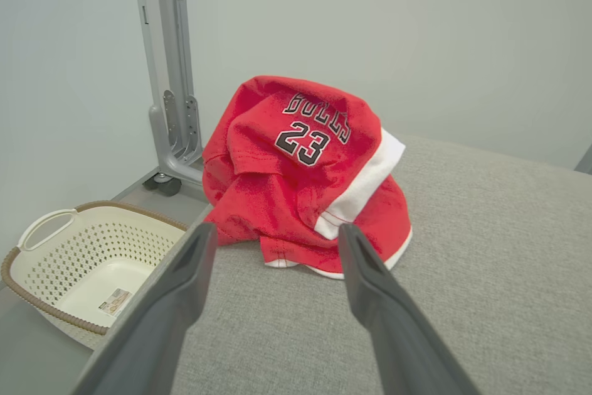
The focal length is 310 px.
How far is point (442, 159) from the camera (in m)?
0.377
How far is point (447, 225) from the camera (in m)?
0.272
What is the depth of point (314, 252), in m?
0.231
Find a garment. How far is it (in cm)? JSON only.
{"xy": [301, 154], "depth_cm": 23.6}
